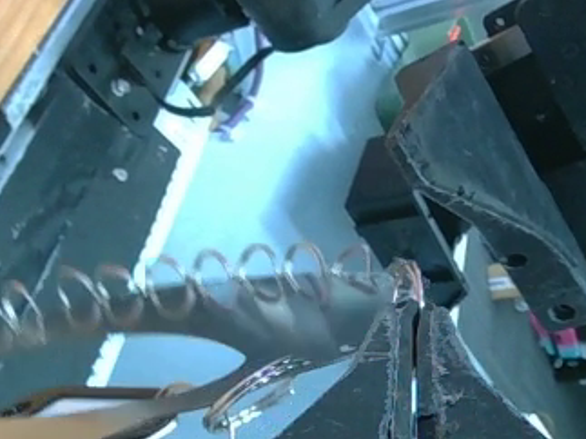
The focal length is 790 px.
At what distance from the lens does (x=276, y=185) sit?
652mm

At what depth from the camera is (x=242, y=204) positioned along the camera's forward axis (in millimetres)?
605

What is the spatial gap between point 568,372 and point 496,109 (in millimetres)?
4401

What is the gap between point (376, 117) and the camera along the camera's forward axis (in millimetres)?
837

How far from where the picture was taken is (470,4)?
832mm

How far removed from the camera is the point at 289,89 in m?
0.692

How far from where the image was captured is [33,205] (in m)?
0.446

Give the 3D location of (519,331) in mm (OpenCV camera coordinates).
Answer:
(1148, 564, 3837)

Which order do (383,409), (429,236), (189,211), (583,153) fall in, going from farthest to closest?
(429,236) > (189,211) > (583,153) > (383,409)

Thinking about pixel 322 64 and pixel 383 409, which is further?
pixel 322 64

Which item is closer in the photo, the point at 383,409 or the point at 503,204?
the point at 383,409

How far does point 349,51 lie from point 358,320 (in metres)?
0.667

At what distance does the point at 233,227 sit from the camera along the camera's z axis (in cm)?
59.1

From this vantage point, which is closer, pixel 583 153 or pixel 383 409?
pixel 383 409

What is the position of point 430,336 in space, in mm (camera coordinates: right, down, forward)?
(22, 19, 123)

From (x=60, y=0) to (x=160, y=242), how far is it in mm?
156

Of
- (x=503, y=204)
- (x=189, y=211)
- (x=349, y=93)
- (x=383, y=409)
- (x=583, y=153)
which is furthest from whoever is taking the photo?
(x=349, y=93)

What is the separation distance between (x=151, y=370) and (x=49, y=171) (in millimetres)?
134

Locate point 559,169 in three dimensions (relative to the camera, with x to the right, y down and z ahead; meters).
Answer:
(0.082, -0.015, 0.231)

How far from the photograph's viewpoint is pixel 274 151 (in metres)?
0.657

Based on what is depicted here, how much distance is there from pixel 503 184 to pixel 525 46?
2.09 inches

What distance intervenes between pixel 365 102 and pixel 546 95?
59.5 cm

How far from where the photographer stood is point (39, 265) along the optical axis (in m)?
0.442
